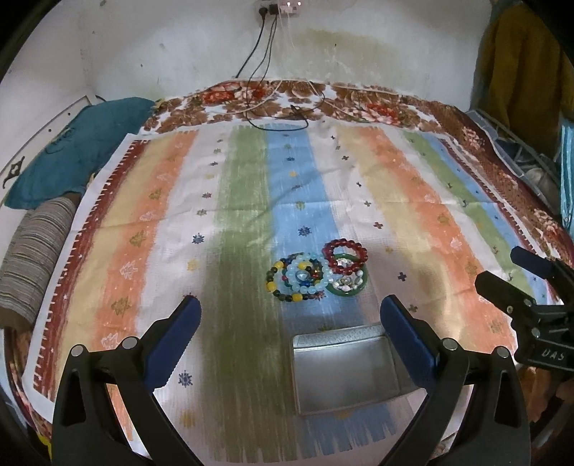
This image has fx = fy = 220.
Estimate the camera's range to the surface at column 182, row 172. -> 47.5 centimeters
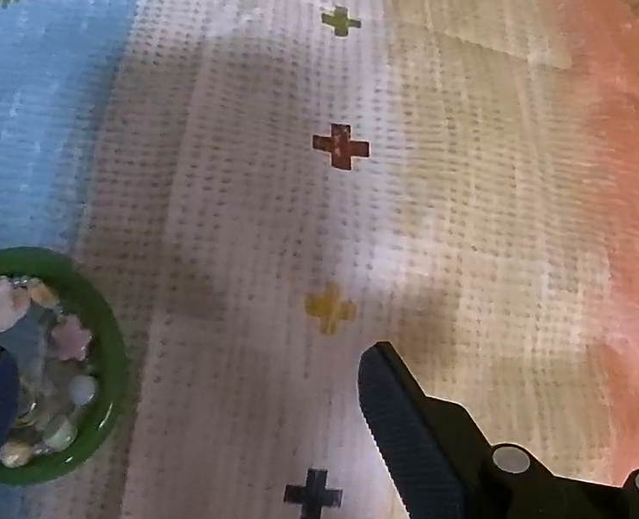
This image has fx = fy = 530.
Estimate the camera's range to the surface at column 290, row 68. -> 18.8 centimeters
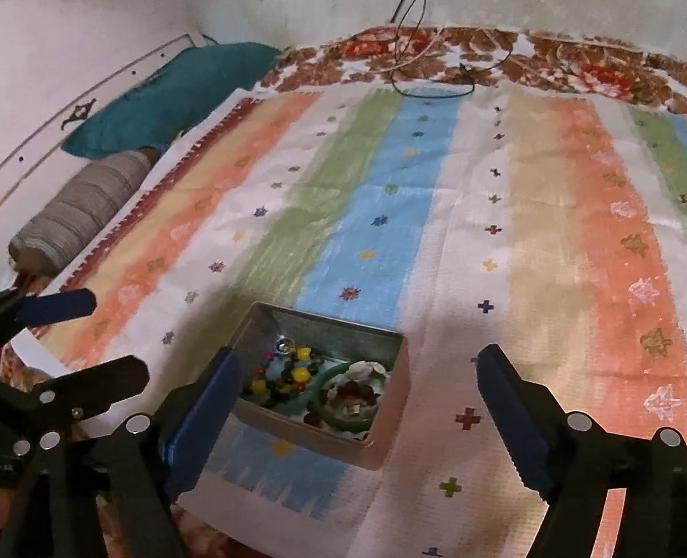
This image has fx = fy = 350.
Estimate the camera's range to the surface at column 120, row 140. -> 73.3 centimeters
